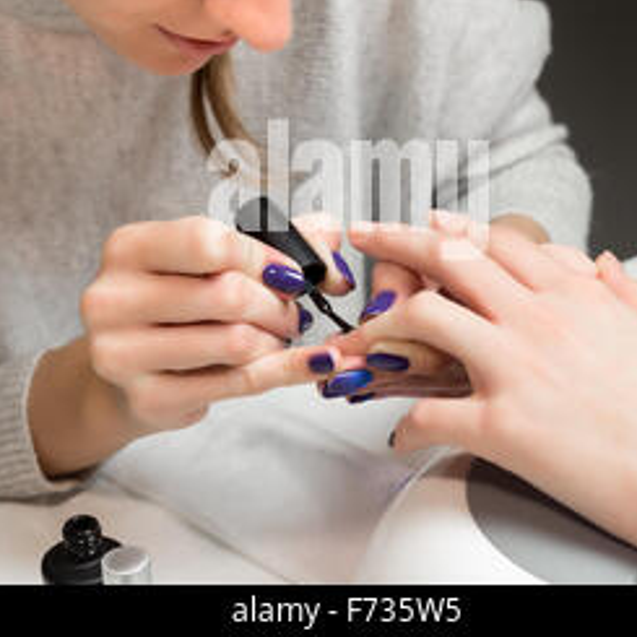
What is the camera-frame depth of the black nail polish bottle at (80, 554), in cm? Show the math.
Edge pixels: (49, 548), (119, 547)
True span across the line of sight ~ 2.8 cm
Span in pixels = sqrt((119 - 49)**2 + (548 - 547)**2) = 70 px
Focal length ~ 1350 px
Depth = focal length * true span / span in pixels = 1350 * 2.8 / 70 = 54.0 cm
